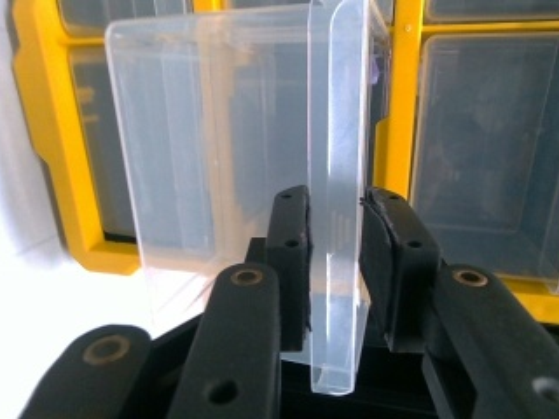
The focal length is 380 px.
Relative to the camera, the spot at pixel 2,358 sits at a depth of 8.8 inches.
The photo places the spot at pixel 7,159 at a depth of 8.7 inches.
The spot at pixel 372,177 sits 7.5 inches from the camera.
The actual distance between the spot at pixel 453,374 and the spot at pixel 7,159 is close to 9.6 inches.
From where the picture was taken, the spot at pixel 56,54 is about 8.4 inches away.
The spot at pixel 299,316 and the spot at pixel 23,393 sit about 9.4 inches from each other.
